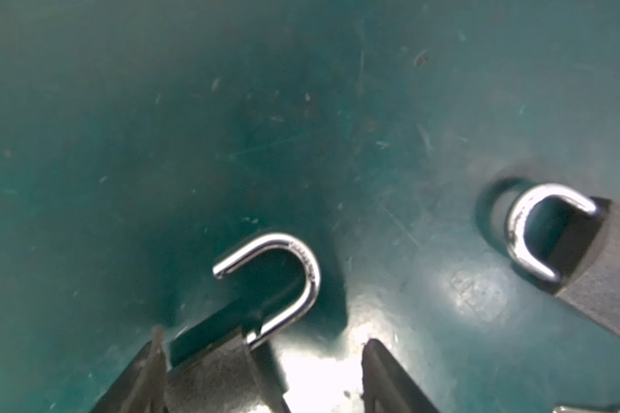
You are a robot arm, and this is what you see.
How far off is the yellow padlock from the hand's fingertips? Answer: I don't see any yellow padlock in this image.
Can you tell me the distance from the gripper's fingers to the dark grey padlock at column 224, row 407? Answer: 2.0 cm from the fingertips.
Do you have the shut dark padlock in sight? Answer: Yes.
